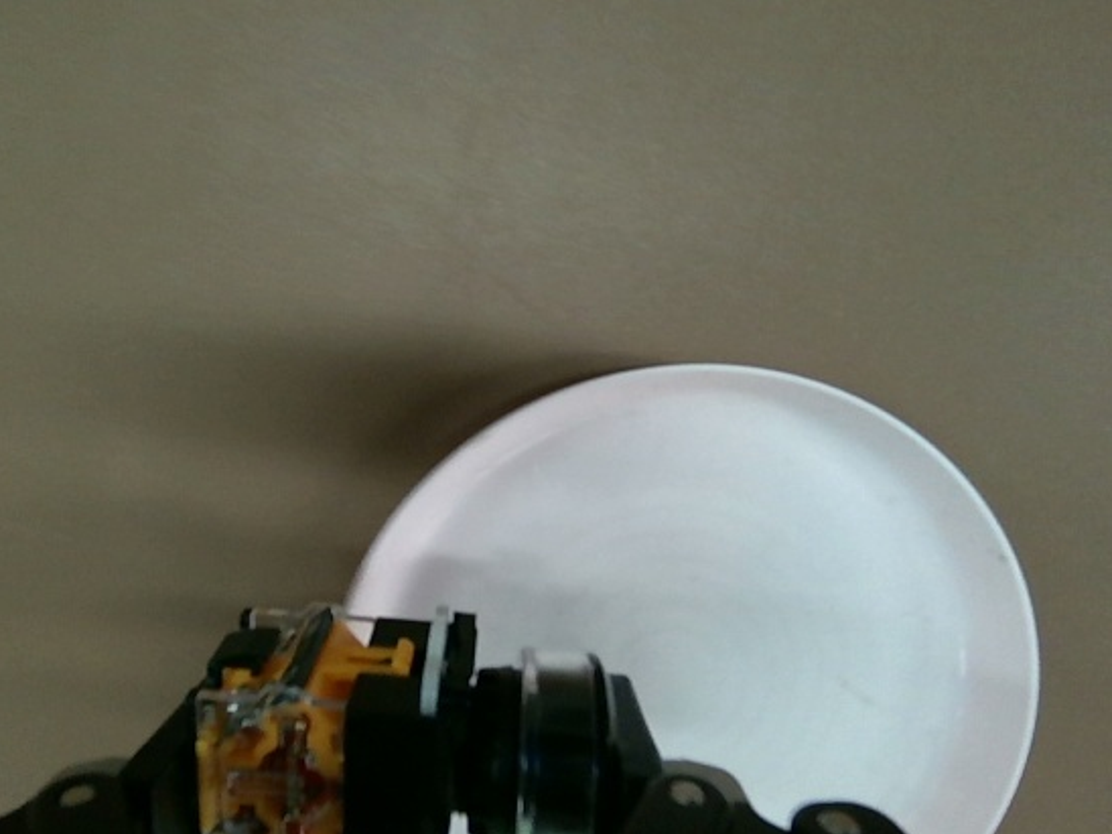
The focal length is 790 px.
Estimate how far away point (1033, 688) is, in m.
0.20
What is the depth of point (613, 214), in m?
0.20
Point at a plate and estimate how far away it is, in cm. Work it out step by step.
Location: (739, 532)
Edges: (475, 438), (1034, 719)
Size in pixels = sqrt((1034 - 475)**2 + (719 - 438)**2) = 626 px
Physical size ~ 16.4 cm
Distance = focal length * physical size / size in pixels = 790 * 16.4 / 626 = 20.7 cm
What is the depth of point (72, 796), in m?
0.11
